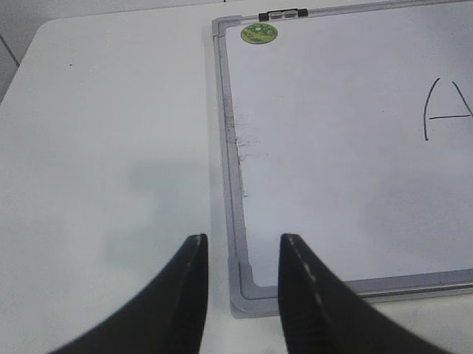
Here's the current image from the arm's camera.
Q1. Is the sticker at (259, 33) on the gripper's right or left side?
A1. I'd say right.

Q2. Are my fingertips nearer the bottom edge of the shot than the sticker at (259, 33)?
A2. Yes.

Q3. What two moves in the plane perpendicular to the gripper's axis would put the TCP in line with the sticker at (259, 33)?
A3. It's 2.5cm right and 6.4cm up.

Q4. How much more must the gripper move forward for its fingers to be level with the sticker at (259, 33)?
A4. 44.4cm.

